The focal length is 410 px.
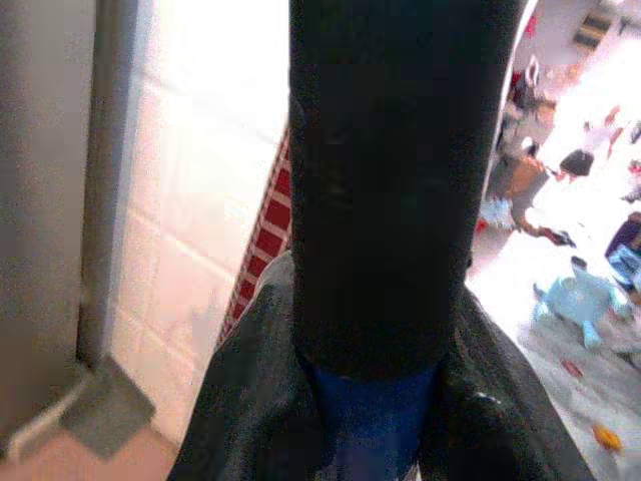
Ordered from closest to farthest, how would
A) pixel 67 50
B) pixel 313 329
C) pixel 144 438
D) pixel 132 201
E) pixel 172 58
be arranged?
pixel 313 329 < pixel 67 50 < pixel 172 58 < pixel 132 201 < pixel 144 438

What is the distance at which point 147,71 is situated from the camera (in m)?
0.634

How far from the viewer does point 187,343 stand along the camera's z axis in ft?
2.480

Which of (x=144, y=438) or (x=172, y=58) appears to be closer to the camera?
(x=172, y=58)

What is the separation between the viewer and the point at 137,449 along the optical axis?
0.851m

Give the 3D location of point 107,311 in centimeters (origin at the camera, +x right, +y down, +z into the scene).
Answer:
(-44.1, 15.8, 83.5)

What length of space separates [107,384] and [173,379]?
186mm

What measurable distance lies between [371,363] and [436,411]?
0.016 meters

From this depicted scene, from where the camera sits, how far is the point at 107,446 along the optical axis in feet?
2.723

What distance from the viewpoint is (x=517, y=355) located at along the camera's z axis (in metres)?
0.063

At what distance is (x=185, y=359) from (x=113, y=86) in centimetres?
49.3

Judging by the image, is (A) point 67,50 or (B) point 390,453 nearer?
(B) point 390,453

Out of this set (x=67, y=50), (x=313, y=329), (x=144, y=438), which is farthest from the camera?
(x=144, y=438)

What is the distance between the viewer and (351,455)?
0.065m

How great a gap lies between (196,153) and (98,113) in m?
0.146

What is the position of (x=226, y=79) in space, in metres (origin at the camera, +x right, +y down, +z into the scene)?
(-0.131, -0.219, 0.568)

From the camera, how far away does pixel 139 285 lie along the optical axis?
78.0 cm

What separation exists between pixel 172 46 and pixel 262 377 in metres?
0.654

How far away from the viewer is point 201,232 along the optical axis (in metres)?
0.665

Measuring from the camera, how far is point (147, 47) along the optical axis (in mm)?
622

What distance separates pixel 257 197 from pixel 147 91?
26.1cm

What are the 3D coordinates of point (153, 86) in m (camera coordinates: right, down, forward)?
(-0.262, -0.234, 0.636)

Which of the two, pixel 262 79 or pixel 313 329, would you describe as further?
pixel 262 79
